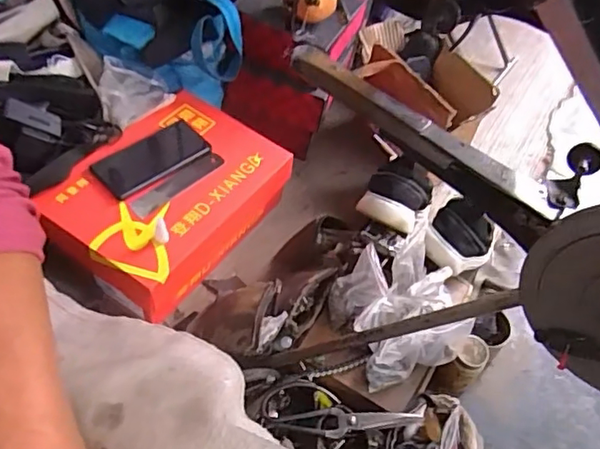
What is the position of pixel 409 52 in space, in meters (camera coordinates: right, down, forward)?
(0.187, -0.291, 0.966)

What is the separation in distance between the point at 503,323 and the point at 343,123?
1.552 feet

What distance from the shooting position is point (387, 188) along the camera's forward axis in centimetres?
76.9

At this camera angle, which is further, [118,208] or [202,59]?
[202,59]

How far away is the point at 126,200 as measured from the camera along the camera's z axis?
0.742m

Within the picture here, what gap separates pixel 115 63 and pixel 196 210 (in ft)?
0.868

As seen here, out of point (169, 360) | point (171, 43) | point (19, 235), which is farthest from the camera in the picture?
point (171, 43)

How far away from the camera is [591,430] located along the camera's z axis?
0.744 metres

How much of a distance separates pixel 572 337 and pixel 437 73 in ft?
1.989

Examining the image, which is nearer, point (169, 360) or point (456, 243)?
point (169, 360)

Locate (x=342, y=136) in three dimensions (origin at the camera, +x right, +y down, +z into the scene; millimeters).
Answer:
(78, -158, 1023)

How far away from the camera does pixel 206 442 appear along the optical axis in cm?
29.2

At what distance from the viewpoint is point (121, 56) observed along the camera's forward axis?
0.849 m

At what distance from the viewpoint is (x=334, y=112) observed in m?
1.050

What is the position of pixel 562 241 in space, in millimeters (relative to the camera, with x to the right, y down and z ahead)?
(180, 12, 379)

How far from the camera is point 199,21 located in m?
0.823

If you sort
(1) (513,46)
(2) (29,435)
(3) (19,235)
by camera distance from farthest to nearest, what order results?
(1) (513,46) > (3) (19,235) > (2) (29,435)

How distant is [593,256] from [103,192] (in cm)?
59.8

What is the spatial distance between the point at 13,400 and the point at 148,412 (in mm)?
76

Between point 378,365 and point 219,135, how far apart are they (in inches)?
15.67

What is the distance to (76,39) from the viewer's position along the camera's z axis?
33.45 inches

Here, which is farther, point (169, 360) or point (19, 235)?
point (169, 360)

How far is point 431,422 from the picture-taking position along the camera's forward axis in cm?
67.5
